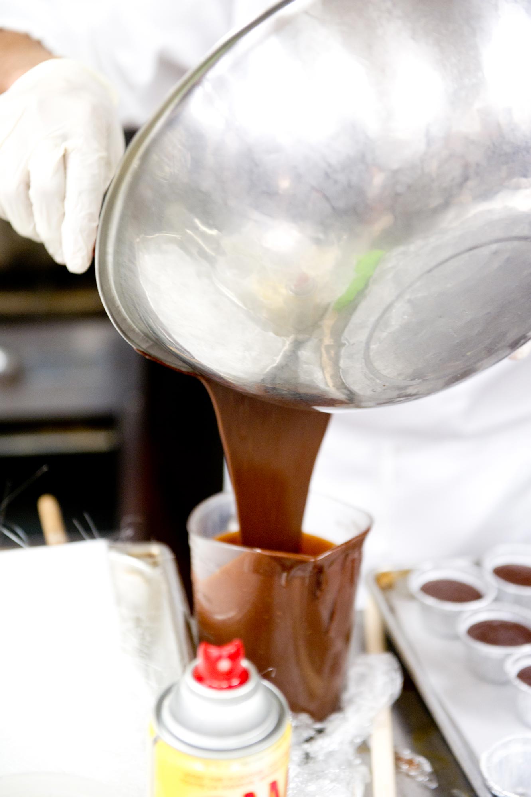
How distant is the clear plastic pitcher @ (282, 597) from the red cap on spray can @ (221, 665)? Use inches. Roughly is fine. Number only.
6

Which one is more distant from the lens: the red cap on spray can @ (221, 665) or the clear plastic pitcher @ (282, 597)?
clear plastic pitcher

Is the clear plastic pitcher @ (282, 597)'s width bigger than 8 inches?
No.

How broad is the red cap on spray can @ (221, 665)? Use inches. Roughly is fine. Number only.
1

